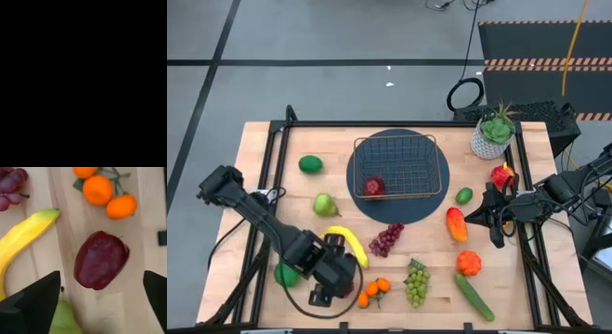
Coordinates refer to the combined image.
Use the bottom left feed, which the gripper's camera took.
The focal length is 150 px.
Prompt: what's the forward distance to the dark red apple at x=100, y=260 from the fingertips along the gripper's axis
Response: around 8.0 cm

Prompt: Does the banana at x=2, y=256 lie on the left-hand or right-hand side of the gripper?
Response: left

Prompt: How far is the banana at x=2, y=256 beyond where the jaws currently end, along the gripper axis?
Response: around 9.5 cm

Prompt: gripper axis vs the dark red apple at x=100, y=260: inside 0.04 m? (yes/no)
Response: yes

